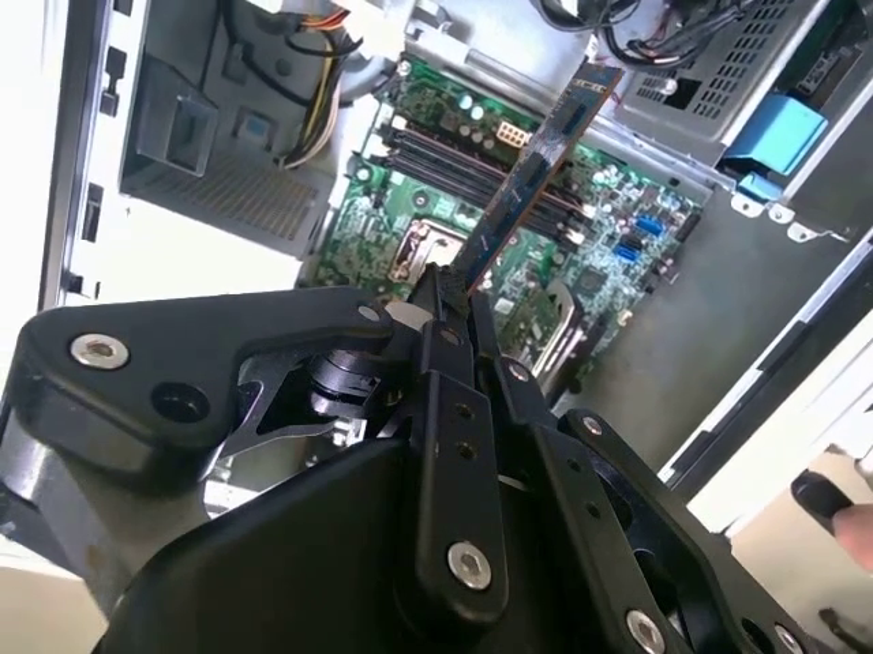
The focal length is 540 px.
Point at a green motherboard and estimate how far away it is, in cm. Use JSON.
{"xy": [411, 232], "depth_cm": 39.0}
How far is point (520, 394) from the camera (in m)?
0.117
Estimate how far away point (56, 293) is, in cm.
23.7
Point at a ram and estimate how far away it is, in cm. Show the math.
Location: (525, 184)
Endpoints: (461, 273), (604, 66)
Size in pixels = sqrt((604 - 461)**2 + (273 - 66)**2) = 252 px
Real size ~ 6.8 cm
Depth = focal length * real size / size in pixels = 540 * 6.8 / 252 = 14.6 cm
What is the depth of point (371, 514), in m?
0.072
